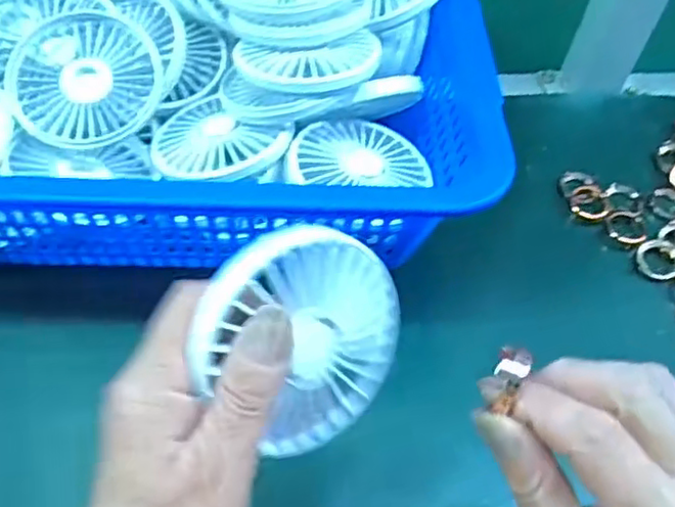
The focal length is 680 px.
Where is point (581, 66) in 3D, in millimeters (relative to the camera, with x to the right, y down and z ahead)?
(195, -150, 545)

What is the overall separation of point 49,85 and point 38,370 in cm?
17.0

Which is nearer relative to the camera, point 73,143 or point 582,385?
point 582,385

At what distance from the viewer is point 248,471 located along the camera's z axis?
0.746ft

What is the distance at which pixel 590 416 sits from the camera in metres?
0.228

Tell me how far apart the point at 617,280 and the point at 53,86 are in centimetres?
38.1

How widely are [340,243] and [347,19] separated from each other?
0.216 meters

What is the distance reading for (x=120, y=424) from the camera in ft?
0.745

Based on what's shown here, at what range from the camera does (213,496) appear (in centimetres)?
21.8

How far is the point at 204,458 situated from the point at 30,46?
0.305 m

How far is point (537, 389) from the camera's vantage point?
240 mm

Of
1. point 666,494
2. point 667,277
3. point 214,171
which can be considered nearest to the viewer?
point 666,494

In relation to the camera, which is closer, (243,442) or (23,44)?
(243,442)

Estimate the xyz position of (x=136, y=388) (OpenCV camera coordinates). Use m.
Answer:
(-0.068, 0.046, 0.231)

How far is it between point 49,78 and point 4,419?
0.201 metres

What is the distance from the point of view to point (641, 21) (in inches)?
19.65

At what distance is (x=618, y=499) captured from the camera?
21.8cm

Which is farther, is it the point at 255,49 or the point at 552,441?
the point at 255,49

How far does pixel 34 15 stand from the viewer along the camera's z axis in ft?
1.391

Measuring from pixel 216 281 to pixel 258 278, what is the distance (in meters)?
0.014

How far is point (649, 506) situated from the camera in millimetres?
215

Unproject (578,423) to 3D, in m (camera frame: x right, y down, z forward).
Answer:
(0.080, 0.057, 0.227)

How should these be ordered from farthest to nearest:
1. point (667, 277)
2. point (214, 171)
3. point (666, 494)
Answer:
point (667, 277)
point (214, 171)
point (666, 494)
